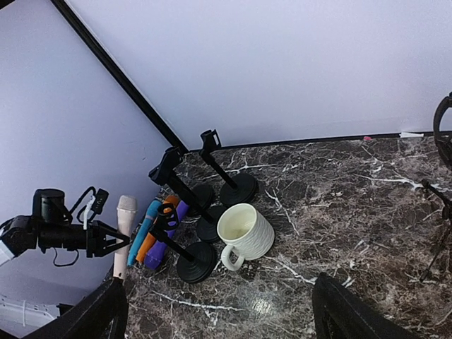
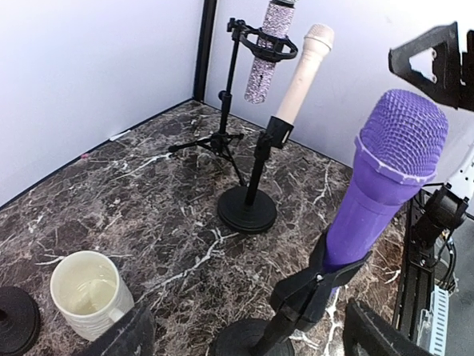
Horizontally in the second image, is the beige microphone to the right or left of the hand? right
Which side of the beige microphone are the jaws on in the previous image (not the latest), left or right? right
